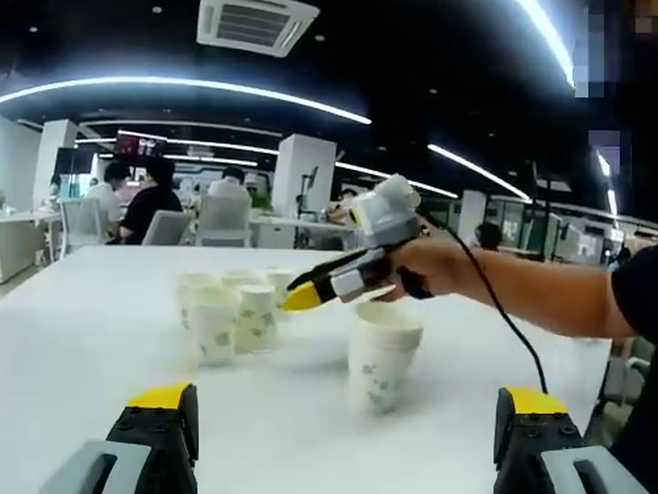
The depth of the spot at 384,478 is 15.7 cm.
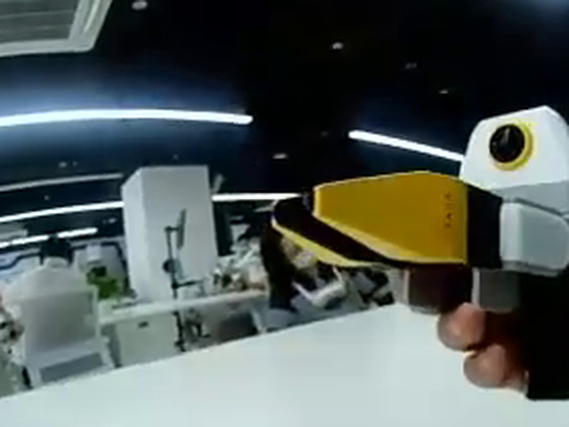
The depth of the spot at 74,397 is 72.9 cm.
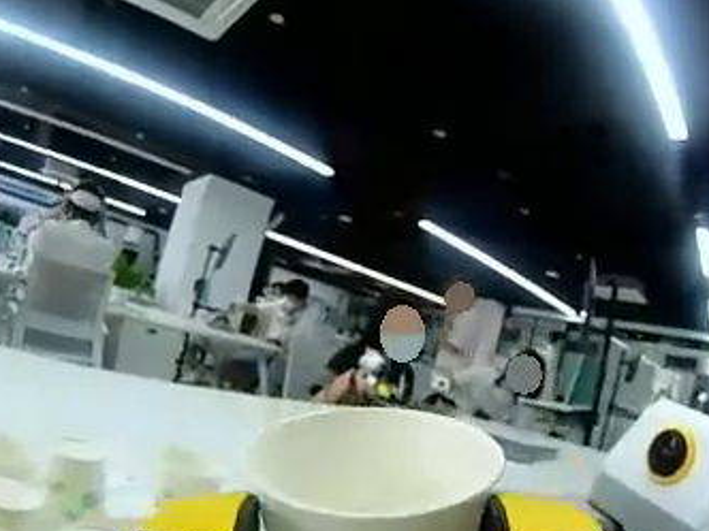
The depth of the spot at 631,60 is 195.9 cm.
